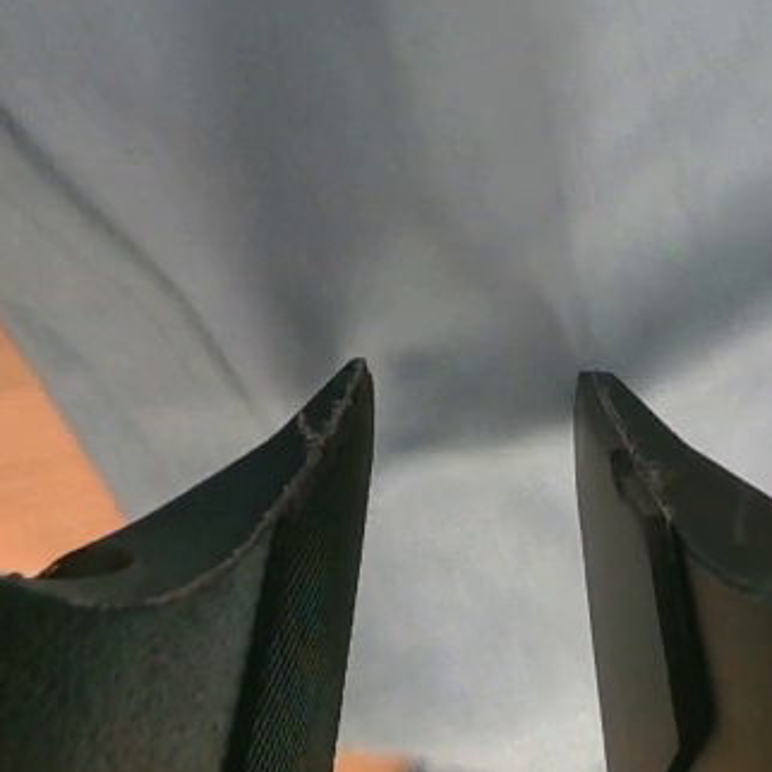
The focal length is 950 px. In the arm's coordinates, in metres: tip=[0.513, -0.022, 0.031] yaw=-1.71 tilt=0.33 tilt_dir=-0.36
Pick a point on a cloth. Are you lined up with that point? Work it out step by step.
Cloth: at (763, 51)
Where the gripper would land: (474, 336)
Offset right in the image ~ 0.041 m
Offset up in the image ~ 0.050 m
Image right, in the arm's axes = (cos(yaw), sin(yaw)) = (cos(-1.71), sin(-1.71)) = (-0.139, -0.990)
Image up, in the arm's axes = (-sin(yaw), cos(yaw)) = (0.990, -0.139)
Move = offset right * image right + offset up * image up = 0.041 * (-0.139, -0.990) + 0.050 * (0.990, -0.139) = (0.044, -0.048) m
Goal = tip + move = (0.513, -0.022) + (0.044, -0.048) = (0.557, -0.070) m
Length of the move = sqrt(0.044**2 + (-0.048)**2) = 0.065 m
Lined up (within 0.02 m)? 0.065 >= 0.02, so no
